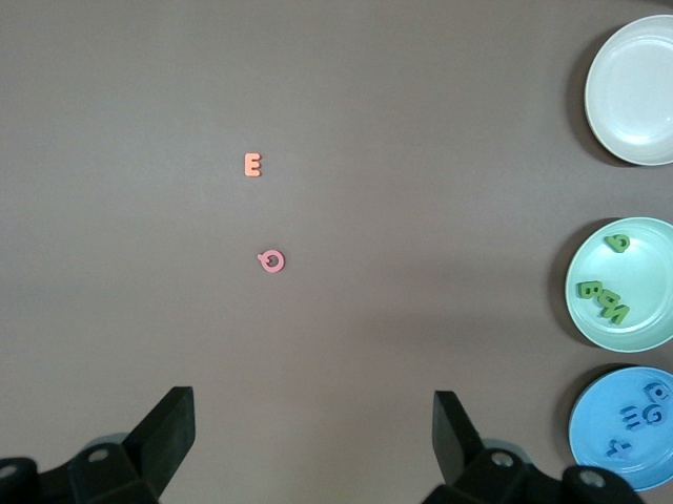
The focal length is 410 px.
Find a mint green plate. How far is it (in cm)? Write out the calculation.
Location: (641, 326)
Opposite edges: (618, 219), (618, 351)
Size in the image = 351 - 219 = 132 px
Real size ≈ 19.3 cm
Distance = focal length * real size / size in the image = 410 * 19.3 / 132 = 59.9 cm
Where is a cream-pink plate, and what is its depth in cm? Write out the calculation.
Location: (636, 89)
Opposite edges: (628, 24), (628, 162)
Size in the image = 162 - 24 = 138 px
Real size ≈ 18.2 cm
Distance = focal length * real size / size in the image = 410 * 18.2 / 138 = 54.1 cm
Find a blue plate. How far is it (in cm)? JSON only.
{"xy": [599, 415], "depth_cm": 62.2}
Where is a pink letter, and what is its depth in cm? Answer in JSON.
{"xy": [270, 260], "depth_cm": 59.3}
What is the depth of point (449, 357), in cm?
61.4
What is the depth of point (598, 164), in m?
0.584
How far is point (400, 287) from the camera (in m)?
0.602
